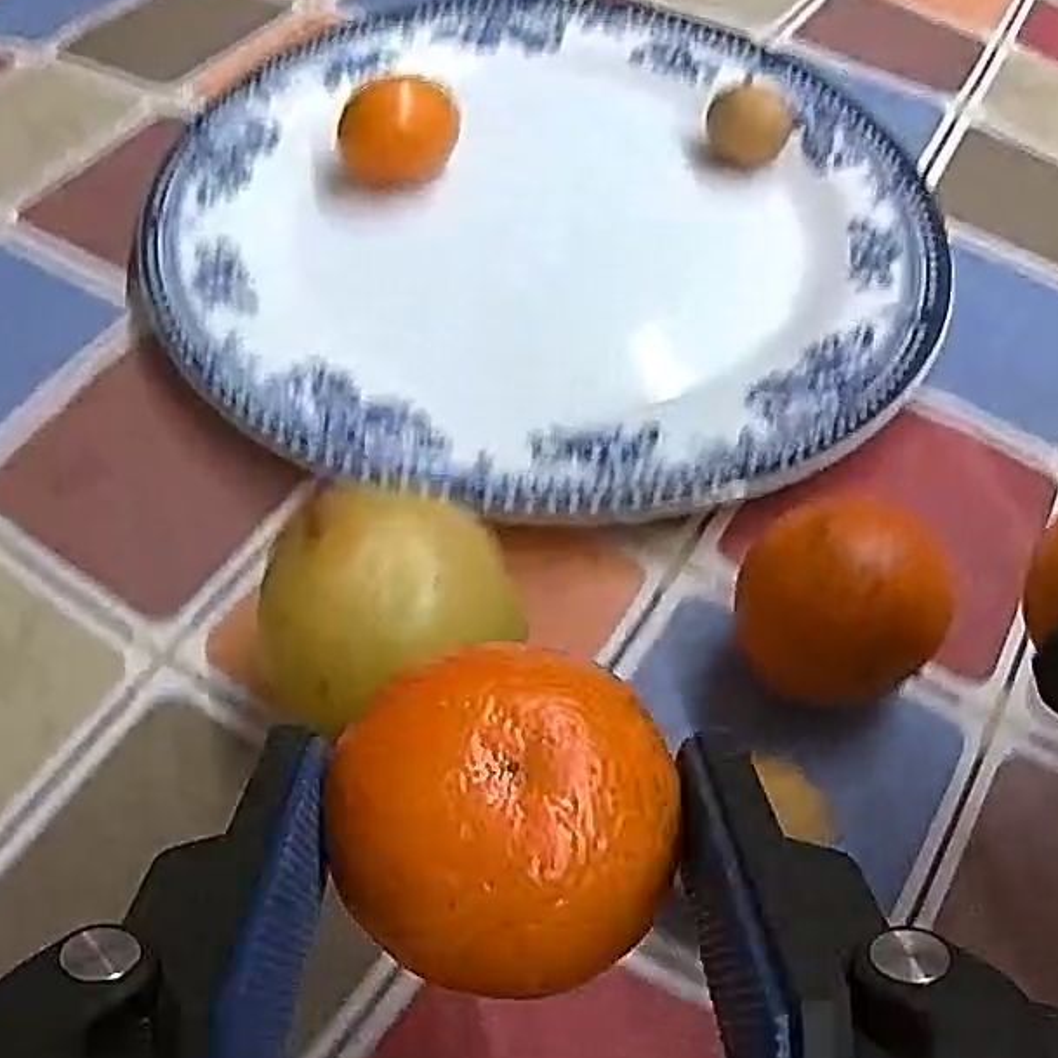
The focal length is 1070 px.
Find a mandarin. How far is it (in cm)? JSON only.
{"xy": [499, 806], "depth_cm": 9.5}
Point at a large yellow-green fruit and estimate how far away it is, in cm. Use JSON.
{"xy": [374, 579], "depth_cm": 16.8}
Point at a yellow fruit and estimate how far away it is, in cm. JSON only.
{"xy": [751, 124], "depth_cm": 29.1}
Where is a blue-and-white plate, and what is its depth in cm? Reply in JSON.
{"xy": [596, 320], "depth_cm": 26.1}
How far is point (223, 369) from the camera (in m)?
0.237
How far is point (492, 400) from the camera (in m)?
0.240
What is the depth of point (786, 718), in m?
0.202
